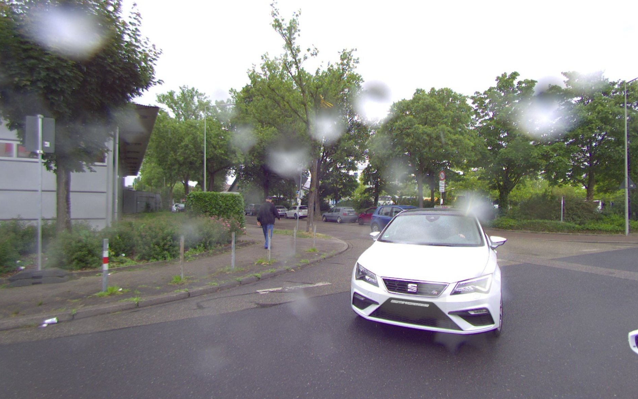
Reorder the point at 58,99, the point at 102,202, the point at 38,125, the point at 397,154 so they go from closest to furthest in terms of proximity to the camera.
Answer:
the point at 38,125 → the point at 58,99 → the point at 102,202 → the point at 397,154

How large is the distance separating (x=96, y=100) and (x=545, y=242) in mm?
16036

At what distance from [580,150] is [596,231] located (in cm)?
693

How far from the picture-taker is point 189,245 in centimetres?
962

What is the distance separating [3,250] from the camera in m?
6.58

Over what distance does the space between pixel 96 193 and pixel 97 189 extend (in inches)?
5.7

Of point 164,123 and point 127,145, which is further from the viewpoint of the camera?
point 164,123

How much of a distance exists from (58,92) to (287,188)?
5058 centimetres

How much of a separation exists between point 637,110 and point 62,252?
1207 inches

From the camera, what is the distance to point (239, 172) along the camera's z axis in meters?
45.2

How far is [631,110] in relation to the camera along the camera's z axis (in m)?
20.5

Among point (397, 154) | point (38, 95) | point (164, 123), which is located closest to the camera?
point (38, 95)

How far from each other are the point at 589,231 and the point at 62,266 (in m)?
23.7

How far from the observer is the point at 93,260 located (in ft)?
24.0

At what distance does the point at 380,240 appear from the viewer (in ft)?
16.3

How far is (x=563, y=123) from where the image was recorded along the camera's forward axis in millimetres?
21756

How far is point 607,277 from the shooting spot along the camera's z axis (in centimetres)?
698

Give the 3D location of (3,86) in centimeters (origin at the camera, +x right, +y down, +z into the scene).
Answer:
(-633, -218, 676)

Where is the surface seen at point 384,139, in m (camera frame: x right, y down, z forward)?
(3.99, -3.45, 20.22)

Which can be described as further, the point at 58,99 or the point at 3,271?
the point at 58,99

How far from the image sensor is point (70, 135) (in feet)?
27.1

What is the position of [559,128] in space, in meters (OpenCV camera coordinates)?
(17.58, -4.96, 24.44)
